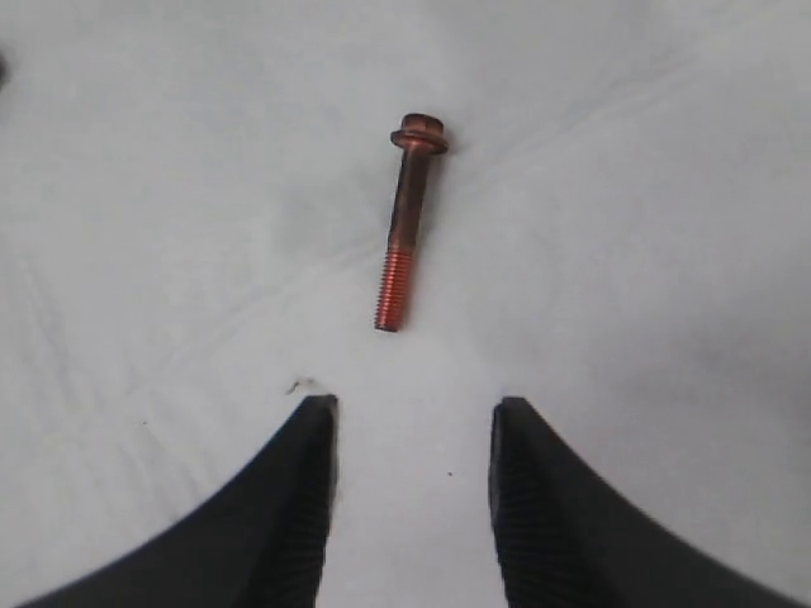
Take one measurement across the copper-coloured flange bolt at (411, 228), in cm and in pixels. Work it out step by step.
Real size: about 7.6 cm
Opposite edges: (404, 322), (421, 114)
Size in the image = sqrt((421 - 404)^2 + (322 - 114)^2) = 209 px
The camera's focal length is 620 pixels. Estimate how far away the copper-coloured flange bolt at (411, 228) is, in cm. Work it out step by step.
Distance = focal length * real size / size in the image = 620 * 7.6 / 209 = 22.5 cm
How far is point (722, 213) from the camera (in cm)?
22.1
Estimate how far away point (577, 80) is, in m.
0.234
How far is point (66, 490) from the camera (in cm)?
22.2
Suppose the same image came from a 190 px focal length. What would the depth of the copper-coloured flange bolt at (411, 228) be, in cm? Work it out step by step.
Distance = focal length * real size / size in the image = 190 * 7.6 / 209 = 6.9 cm
